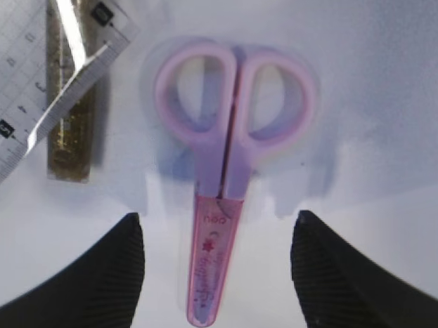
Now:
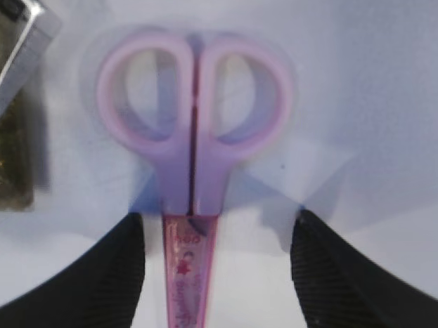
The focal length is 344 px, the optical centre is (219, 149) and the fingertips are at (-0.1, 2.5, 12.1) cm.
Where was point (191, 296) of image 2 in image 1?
[212, 272]
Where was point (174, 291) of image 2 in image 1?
[197, 266]
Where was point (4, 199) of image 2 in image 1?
[67, 170]
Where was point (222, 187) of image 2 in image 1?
[249, 177]
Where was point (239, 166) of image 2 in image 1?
[265, 160]
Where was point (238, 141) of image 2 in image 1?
[266, 138]
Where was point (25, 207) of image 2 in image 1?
[82, 179]
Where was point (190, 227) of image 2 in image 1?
[218, 209]
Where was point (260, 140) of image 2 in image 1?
[285, 138]
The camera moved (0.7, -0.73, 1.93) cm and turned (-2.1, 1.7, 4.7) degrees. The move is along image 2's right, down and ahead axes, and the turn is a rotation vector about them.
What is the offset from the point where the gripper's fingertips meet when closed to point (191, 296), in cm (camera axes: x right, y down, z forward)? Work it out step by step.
Match in image 1: (212, 272)
Lens distortion: small
Corrected for the turn = (212, 272) rotated by (2.1, -1.7, -4.7) degrees = (211, 259)
Shift in y = 259 - 296 = -37 px
Pixels from centre = 259 - 149 = 110 px
Depth = (focal length × move down - pixels from centre × move ahead) / shift = (344 × (-0.73) - 110 × 1.93) / (-37) = (-251.12 - 212.3) / (-37) = -463.42 / (-37) = 12.5 cm
Right of the camera = (x - centre x) × depth / focal length = (191 - 219) × 12.5 / 344 = -1.0 cm
Down from the camera = (y - centre y) × depth / focal length = (296 - 149) × 12.5 / 344 = 5.3 cm
From the fingertips = (right, down, depth) - fingertips = (-1.0, 5.3, 12.5) - (-0.1, 2.5, 12.1) = (-0.9, 2.8, 0.4) cm
Between the fingers? no
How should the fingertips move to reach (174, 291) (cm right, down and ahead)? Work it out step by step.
Match in image 1: (197, 266)
Lens distortion: small
Corrected for the turn = (197, 266) rotated by (2.1, -1.7, -4.7) degrees = (196, 254)
Shift in y = 254 - 291 = -37 px
Pixels from centre = 254 - 149 = 105 px
Depth = (focal length × move down - pixels from centre × move ahead) / shift = (344 × (-0.73) - 105 × 1.93) / (-37) = (-251.12 - 202.65) / (-37) = -453.77 / (-37) = 12.3 cm
Right of the camera = (x - centre x) × depth / focal length = (174 - 219) × 12.3 / 344 = -1.6 cm
Down from the camera = (y - centre y) × depth / focal length = (291 - 149) × 12.3 / 344 = 5.1 cm
From the fingertips = (right, down, depth) - fingertips = (-1.6, 5.1, 12.3) - (-0.1, 2.5, 12.1) = (-1.5, 2.6, 0.2) cm
Between the fingers? no
